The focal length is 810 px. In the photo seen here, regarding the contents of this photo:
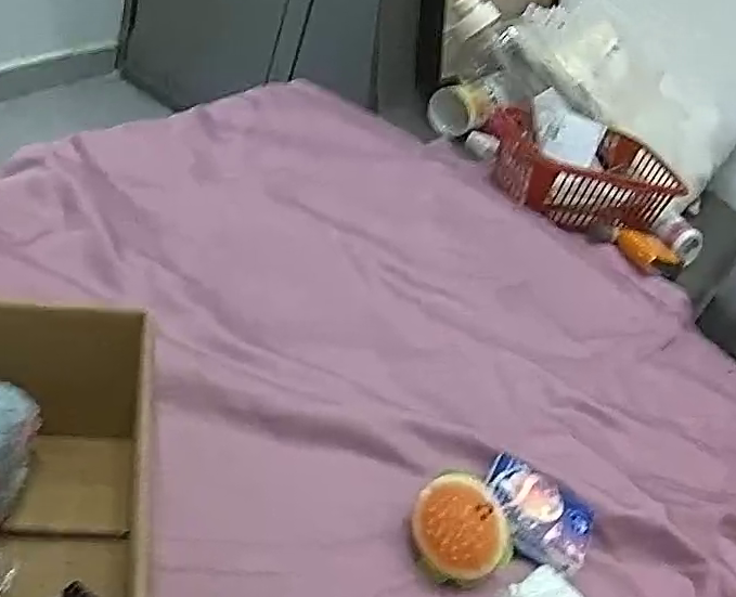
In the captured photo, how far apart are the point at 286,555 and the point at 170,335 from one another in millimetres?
173

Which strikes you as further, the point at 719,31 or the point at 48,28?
the point at 48,28

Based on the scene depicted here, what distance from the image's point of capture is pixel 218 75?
5.403ft

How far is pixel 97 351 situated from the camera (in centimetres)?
39.0

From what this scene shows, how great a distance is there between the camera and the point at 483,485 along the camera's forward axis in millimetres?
452

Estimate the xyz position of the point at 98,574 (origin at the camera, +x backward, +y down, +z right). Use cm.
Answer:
(-35.9, 13.3, -13.0)

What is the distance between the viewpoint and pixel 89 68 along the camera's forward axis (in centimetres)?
174.2

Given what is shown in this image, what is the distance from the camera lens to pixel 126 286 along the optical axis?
53.6 centimetres

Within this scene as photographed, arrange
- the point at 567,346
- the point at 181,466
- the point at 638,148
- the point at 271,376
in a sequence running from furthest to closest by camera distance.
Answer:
the point at 638,148
the point at 567,346
the point at 271,376
the point at 181,466

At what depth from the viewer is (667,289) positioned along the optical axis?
2.570 feet

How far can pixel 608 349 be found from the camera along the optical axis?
644 mm

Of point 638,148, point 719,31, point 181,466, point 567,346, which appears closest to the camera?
point 181,466

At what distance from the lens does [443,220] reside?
2.345ft

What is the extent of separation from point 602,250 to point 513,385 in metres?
0.301

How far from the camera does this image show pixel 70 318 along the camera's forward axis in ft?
1.240

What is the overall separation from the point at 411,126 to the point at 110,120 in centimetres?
90.9

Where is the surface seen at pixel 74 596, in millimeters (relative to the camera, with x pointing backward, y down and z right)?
(-326, 132, -131)

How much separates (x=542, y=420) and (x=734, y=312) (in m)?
0.465

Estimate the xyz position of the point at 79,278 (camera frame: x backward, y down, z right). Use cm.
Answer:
(-52.9, -1.7, -19.6)

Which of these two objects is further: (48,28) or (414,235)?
(48,28)

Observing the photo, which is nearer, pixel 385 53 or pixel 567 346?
pixel 567 346

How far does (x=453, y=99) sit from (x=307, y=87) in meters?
0.196

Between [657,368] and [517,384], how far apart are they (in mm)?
152
